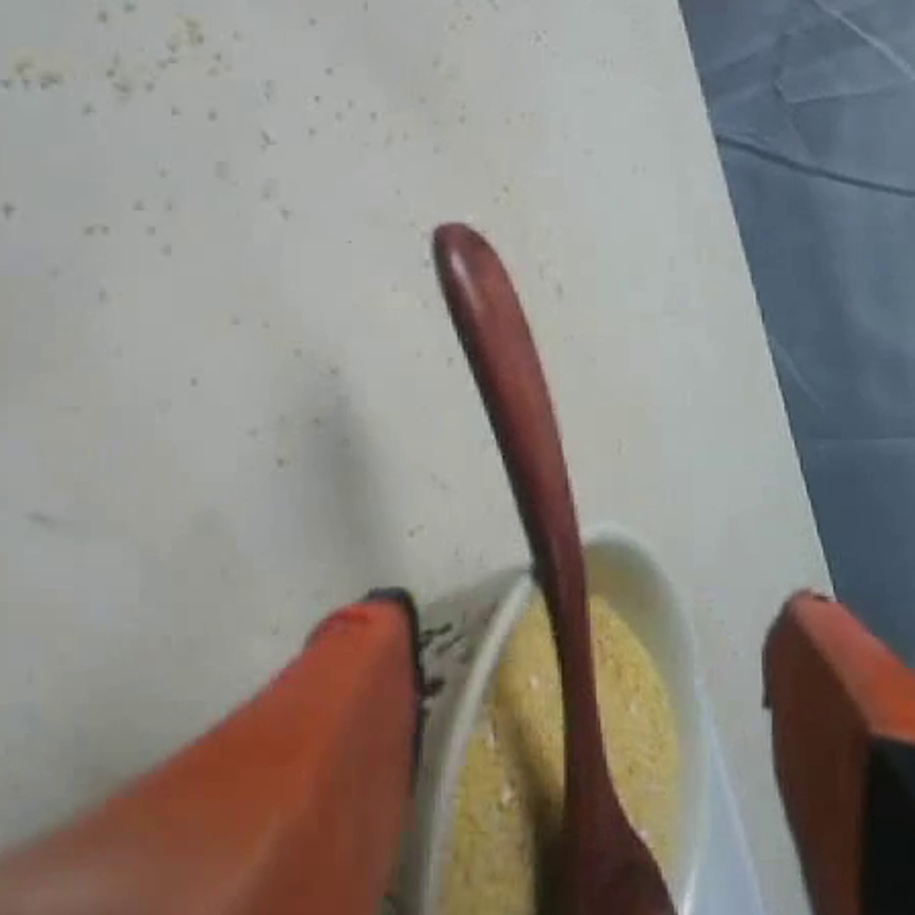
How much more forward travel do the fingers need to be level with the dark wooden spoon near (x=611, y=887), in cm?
5.2 centimeters more.
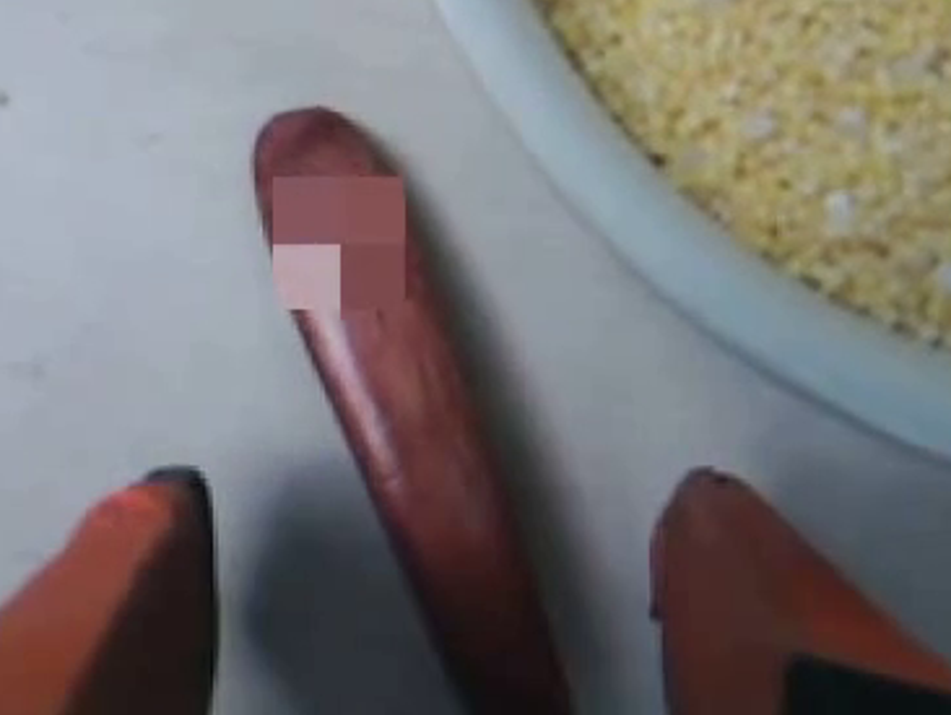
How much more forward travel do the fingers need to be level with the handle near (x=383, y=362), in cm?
1.0 centimeters more.
